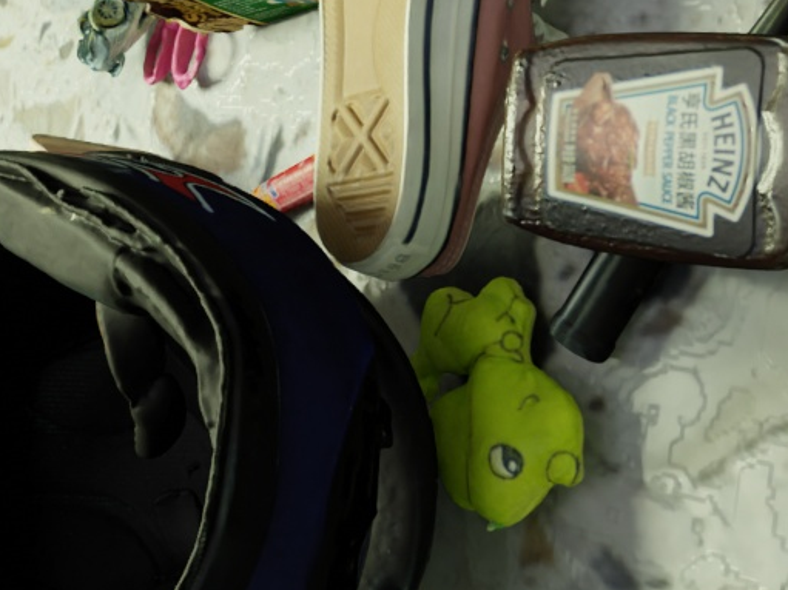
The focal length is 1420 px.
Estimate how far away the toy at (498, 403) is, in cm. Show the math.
Opposite edges: (450, 286), (507, 527)
Actual size ~ 10.0 cm
Size in pixels = sqrt((507 - 450)**2 + (527 - 286)**2) = 248 px
Depth = focal length * actual size / size in pixels = 1420 * 10.0 / 248 = 57.3 cm
